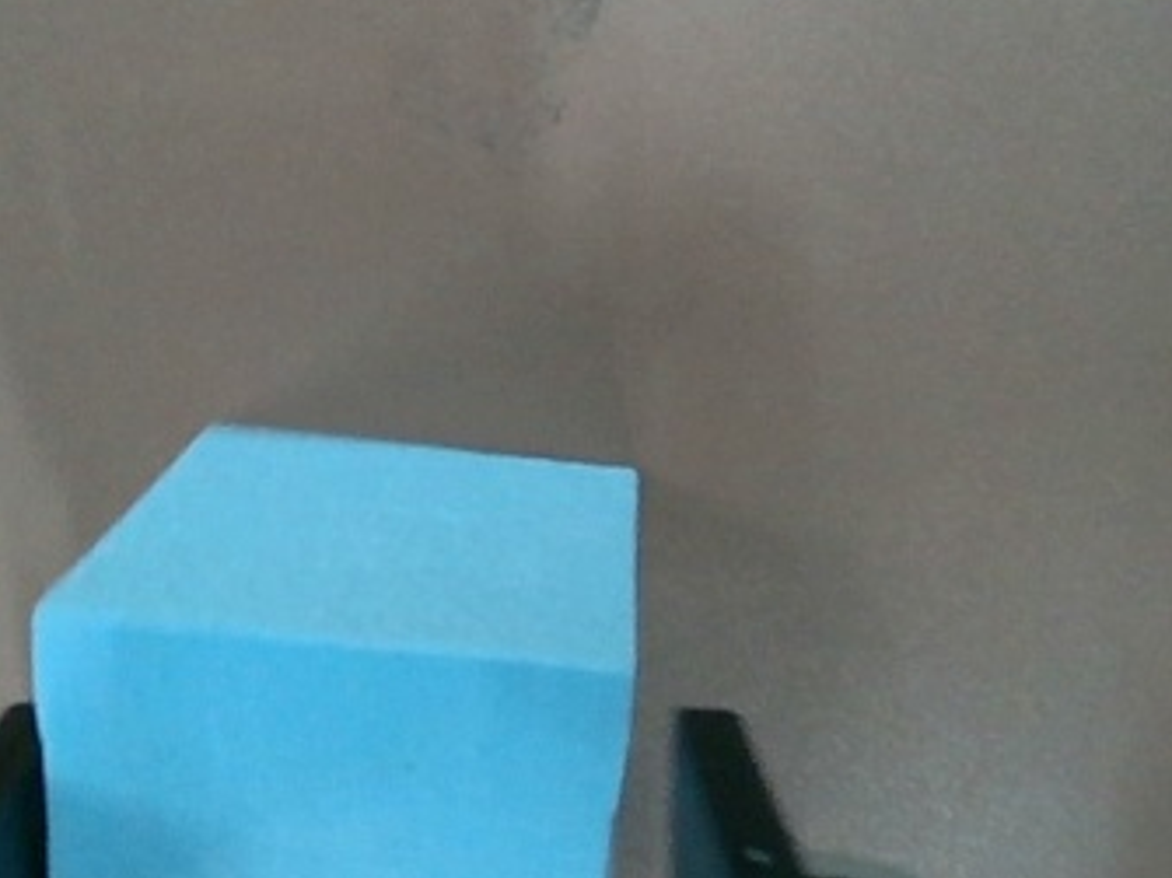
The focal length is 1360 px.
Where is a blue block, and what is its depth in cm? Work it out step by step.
Pixel: (330, 680)
Opposite edges: (47, 776), (620, 776)
Size in the image = 620 − 47 = 573 px
Physical size ≈ 5.4 cm
Distance from the camera = focal length × physical size ÷ size in the image = 1360 × 5.4 ÷ 573 = 12.8 cm
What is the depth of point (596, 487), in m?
0.173
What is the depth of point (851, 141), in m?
0.168
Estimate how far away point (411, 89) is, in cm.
17.3
